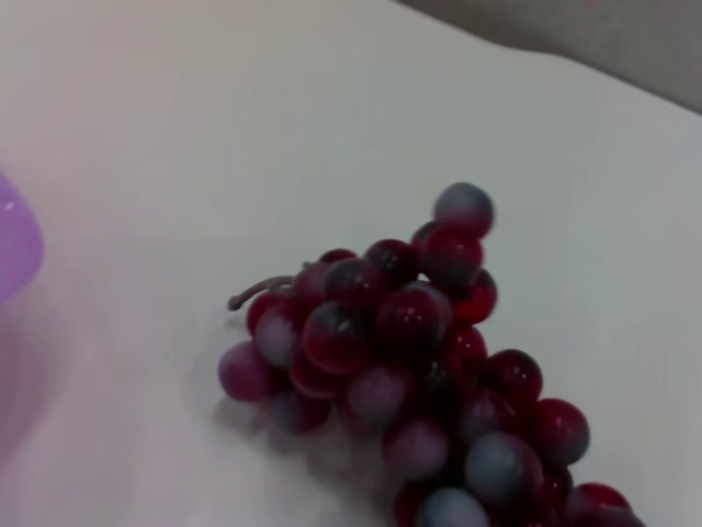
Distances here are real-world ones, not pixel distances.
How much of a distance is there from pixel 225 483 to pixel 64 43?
0.851 ft

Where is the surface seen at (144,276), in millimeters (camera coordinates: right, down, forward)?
(-81, 4, 254)

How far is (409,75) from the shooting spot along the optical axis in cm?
40.7

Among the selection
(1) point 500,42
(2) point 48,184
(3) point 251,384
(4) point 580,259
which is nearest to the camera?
(3) point 251,384

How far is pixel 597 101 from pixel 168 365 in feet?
1.089

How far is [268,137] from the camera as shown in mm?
332

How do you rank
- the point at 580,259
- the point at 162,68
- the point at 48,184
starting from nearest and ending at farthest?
1. the point at 48,184
2. the point at 580,259
3. the point at 162,68

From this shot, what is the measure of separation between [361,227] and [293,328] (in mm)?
112

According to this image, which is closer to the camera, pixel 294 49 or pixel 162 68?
pixel 162 68

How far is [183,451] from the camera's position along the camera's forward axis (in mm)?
208

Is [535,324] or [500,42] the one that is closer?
[535,324]

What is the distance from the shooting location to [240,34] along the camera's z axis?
1.298ft

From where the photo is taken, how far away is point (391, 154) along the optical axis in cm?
34.5

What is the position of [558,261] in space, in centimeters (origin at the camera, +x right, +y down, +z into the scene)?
(9.4, -0.2, 31.2)

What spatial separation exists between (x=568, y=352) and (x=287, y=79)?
0.701ft

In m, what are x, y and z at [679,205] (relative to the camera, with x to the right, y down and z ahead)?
(0.177, -0.033, 0.369)

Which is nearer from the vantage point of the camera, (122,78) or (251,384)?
(251,384)

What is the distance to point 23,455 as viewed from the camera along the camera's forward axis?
198 mm

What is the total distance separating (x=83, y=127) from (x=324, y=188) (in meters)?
0.113

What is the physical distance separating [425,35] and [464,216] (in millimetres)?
288

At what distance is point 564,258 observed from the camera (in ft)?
1.034

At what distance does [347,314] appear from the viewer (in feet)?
0.585

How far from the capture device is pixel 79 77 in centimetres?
33.2
